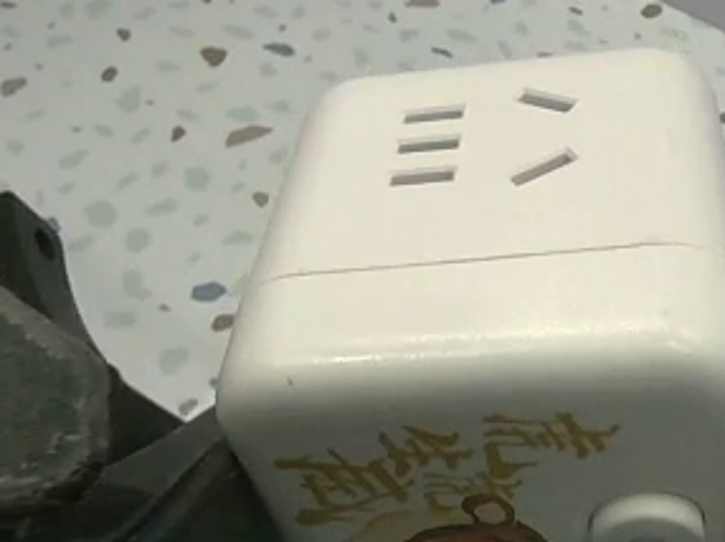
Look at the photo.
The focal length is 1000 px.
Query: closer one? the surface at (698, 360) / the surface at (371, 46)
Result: The surface at (698, 360)
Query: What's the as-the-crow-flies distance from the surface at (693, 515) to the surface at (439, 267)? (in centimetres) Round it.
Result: 4 centimetres
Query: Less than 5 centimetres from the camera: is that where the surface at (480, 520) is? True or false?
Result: False
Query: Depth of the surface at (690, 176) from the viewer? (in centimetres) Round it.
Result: 11 centimetres
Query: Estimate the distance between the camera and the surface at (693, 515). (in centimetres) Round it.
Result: 10 centimetres
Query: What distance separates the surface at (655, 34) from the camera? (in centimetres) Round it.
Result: 63 centimetres
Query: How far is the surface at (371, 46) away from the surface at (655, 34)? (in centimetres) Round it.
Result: 19 centimetres
